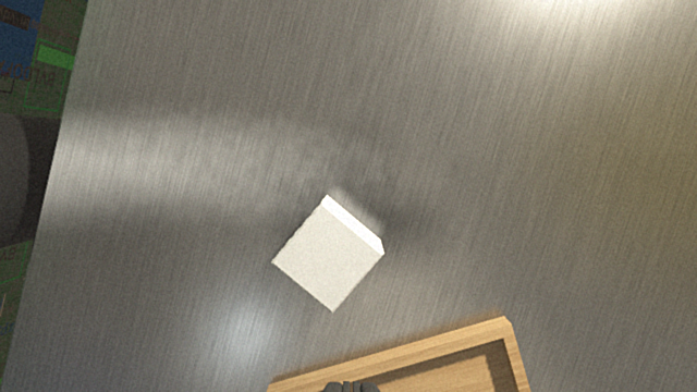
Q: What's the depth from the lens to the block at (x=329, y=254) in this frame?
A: 223 millimeters
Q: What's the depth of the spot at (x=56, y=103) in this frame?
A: 674 millimeters
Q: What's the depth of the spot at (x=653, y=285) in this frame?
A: 260 millimeters
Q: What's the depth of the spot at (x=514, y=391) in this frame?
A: 264 millimeters
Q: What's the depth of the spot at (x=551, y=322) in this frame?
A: 263 millimeters
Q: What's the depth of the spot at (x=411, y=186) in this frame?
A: 257 millimeters
